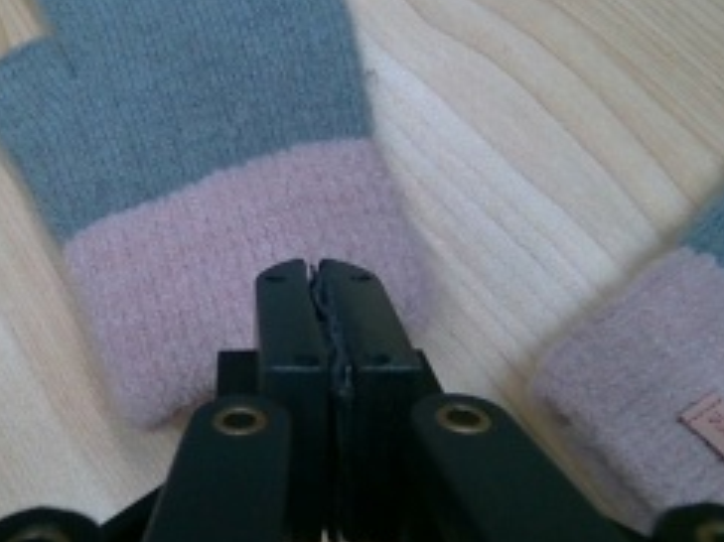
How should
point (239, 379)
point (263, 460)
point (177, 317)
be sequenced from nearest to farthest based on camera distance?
point (263, 460) < point (239, 379) < point (177, 317)

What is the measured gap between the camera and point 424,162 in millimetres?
179

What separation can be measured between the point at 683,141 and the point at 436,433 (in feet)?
0.493

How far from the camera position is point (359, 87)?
0.181 metres

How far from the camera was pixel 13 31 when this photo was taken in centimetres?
17.8

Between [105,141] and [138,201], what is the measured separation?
1.9 cm

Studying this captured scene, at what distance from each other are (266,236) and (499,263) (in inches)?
2.36

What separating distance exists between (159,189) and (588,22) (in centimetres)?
13.0

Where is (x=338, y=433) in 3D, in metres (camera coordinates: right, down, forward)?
(-0.003, 0.020, 0.080)

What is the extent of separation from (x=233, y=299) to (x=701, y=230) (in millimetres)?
118

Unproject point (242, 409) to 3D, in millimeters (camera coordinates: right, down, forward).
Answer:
(-13, 16, 71)

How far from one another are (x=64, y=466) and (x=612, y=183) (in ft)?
0.518

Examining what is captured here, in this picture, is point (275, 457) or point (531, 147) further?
point (531, 147)

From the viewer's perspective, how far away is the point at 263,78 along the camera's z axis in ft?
0.573

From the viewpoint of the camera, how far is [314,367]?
0.252 feet

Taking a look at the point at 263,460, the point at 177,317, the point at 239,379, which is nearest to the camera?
the point at 263,460

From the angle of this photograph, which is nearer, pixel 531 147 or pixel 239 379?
pixel 239 379

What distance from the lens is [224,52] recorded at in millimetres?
175

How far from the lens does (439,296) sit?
0.555 ft

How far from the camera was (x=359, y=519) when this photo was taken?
0.078m

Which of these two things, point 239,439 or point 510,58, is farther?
point 510,58

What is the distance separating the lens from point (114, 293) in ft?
0.496

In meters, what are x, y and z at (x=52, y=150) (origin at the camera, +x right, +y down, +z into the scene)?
(-0.082, -0.032, 0.161)
